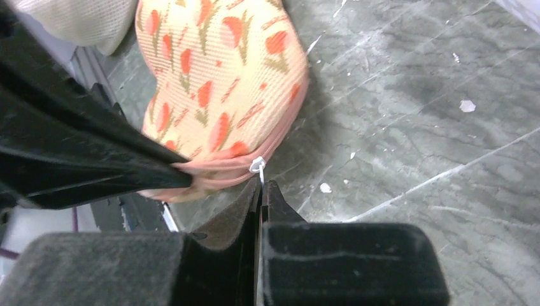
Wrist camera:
The spot at pixel (106, 140) or the spot at pixel (391, 168), farther from camera? Answer: The spot at pixel (391, 168)
How much farther from the camera is the spot at pixel (336, 171) than the spot at pixel (267, 131)? (Unit: cm) Answer: 2.9 cm
Tell me how far into the scene the spot at pixel (255, 225) sits, measured from the camera. (Unit: cm) Answer: 8.6 cm
By how much does the camera's distance to the spot at pixel (88, 60) exceed its distance to the spot at pixel (37, 102)? (Unit: cm) Answer: 41.1 cm
Estimate the true distance between the spot at pixel (37, 102) and the spot at pixel (391, 168). (Unit: cm) Answer: 17.8 cm
